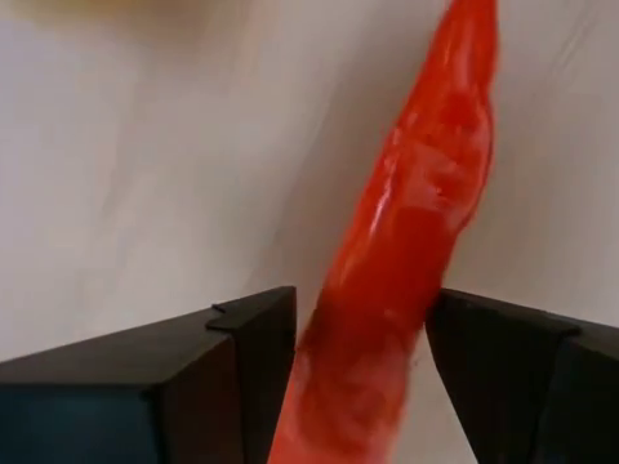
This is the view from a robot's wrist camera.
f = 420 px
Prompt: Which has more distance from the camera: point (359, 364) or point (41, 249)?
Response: point (41, 249)

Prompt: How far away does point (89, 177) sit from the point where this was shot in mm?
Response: 126

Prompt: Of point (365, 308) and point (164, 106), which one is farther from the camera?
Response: point (164, 106)

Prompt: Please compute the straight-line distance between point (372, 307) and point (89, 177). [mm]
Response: 91

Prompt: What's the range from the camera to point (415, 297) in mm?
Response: 101

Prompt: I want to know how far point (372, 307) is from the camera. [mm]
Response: 100

